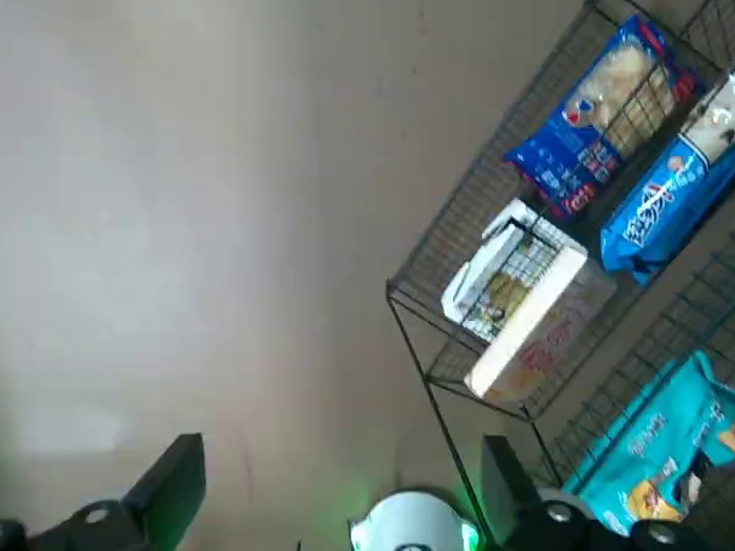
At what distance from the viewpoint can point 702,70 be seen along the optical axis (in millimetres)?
503

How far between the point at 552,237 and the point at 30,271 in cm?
68.6

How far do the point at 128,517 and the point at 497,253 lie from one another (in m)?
0.476

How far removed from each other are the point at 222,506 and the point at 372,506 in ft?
0.761

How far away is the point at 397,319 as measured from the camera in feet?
2.028

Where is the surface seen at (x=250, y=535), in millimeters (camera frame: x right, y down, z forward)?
(-183, 406, 729)

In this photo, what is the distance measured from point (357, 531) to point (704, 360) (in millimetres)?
605

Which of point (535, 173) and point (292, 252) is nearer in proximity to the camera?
point (535, 173)

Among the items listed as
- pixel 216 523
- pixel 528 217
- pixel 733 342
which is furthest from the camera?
pixel 216 523

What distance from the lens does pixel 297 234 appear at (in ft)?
1.984

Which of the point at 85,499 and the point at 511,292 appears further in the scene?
the point at 85,499

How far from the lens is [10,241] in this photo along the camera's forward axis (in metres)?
0.638

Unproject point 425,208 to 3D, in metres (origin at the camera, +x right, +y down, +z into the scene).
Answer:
(0.072, -0.083, 0.584)

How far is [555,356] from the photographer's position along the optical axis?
438 millimetres

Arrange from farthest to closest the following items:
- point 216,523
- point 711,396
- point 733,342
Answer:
point 216,523
point 733,342
point 711,396

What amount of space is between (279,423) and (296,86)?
0.456 m

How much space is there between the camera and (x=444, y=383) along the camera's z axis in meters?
0.636

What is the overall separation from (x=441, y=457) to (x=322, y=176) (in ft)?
1.393

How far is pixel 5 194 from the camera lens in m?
0.622

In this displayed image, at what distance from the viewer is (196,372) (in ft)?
2.183

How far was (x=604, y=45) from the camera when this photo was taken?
1.709 ft

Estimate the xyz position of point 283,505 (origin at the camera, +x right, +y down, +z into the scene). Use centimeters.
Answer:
(-12.7, 35.0, 71.0)

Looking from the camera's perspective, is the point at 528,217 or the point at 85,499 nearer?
the point at 528,217
